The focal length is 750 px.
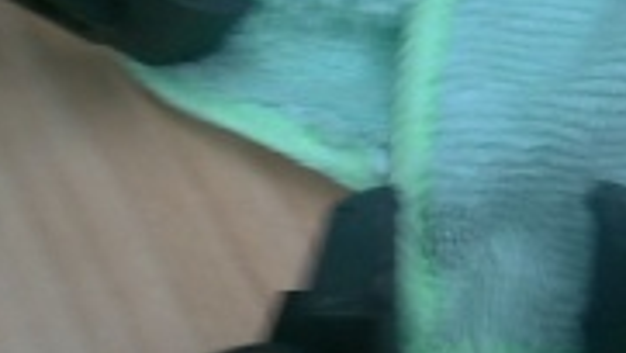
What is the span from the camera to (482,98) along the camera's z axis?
0.316 ft

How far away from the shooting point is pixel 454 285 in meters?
0.091

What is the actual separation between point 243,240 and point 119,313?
0.022 metres

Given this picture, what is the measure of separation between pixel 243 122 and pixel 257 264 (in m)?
0.023

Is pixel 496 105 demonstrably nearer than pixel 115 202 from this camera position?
Yes

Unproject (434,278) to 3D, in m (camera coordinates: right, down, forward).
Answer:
(0.015, 0.013, 0.091)

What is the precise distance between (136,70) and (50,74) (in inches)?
0.75

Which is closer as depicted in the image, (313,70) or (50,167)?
(313,70)

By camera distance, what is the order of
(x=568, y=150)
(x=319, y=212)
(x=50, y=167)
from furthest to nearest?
(x=50, y=167)
(x=319, y=212)
(x=568, y=150)

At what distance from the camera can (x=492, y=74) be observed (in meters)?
0.098

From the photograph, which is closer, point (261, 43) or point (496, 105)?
point (496, 105)

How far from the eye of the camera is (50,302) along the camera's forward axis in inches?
4.97

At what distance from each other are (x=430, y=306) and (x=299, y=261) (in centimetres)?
3.3

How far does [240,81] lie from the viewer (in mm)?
116

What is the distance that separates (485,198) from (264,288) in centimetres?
4.2

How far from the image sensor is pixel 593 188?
91 mm

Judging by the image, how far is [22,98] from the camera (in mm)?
148

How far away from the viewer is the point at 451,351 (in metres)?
0.088

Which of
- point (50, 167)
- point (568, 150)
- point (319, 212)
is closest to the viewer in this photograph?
point (568, 150)

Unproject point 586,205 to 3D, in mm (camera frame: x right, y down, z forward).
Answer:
(34, 4, 91)

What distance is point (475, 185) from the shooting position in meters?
0.092

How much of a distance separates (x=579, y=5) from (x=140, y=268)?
0.079m

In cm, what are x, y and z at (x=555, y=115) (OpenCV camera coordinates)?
(3.1, -0.8, 9.2)
